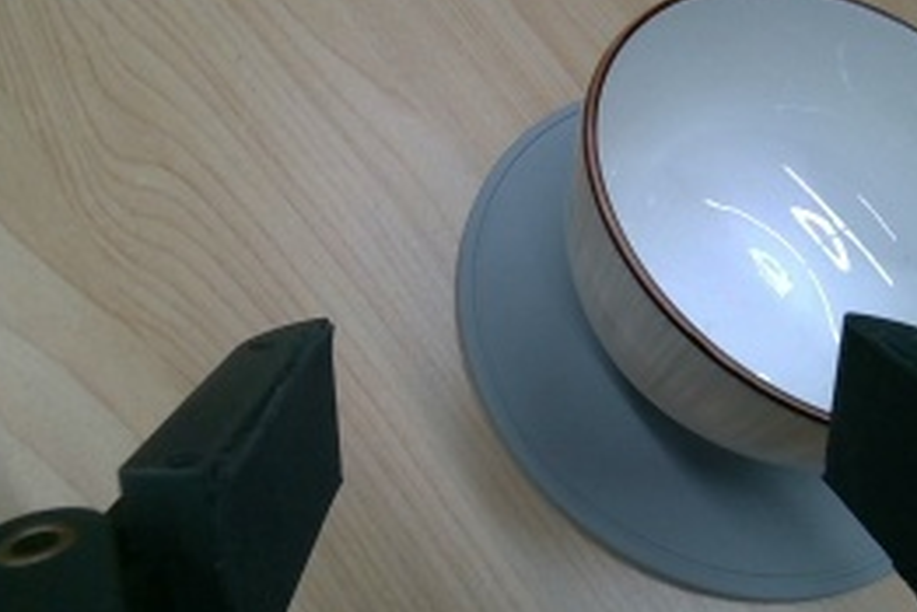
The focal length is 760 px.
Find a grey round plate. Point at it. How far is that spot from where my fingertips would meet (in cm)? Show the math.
Where the fingertips would meet: at (584, 355), depth ≈ 11.2 cm
Grey round plate: at (572, 417), depth ≈ 19.4 cm
Ahead = object depth - fingertip depth = 19.4 - 11.2 = 8.2 cm
Right of the fingertips ≈ 0.3 cm
Down from the fingertips ≈ 2.1 cm
Total distance = √(ahead² + right² + down²) = √(8.2² + 0.3² + 2.1²) = 8.5 cm
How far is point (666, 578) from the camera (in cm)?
18.5
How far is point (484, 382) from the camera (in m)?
0.193
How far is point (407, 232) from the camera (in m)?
0.212
